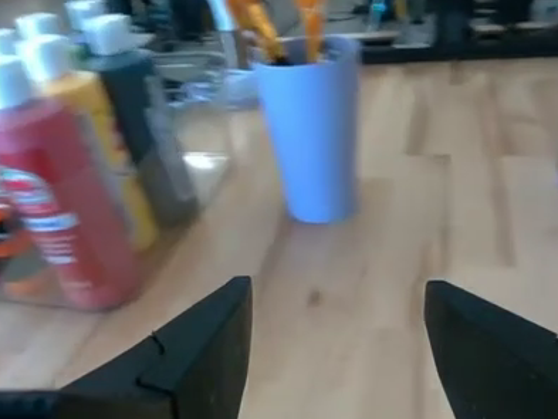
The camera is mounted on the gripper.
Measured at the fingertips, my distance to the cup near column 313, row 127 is 22.5 cm.
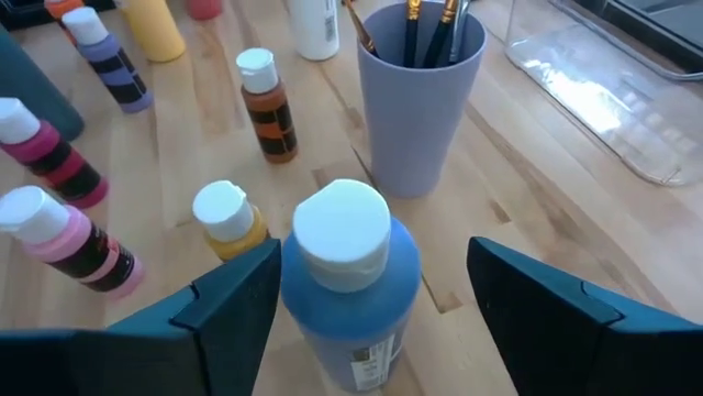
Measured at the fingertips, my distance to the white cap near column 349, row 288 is 1.8 cm.
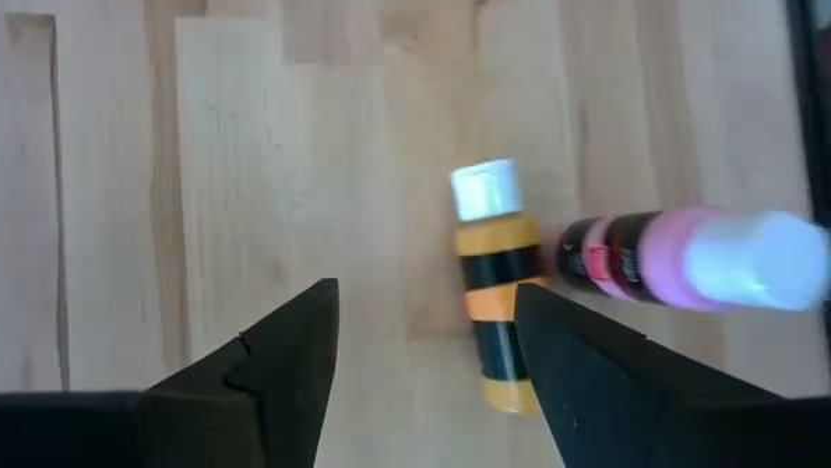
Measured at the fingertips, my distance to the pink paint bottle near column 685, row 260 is 8.1 cm.
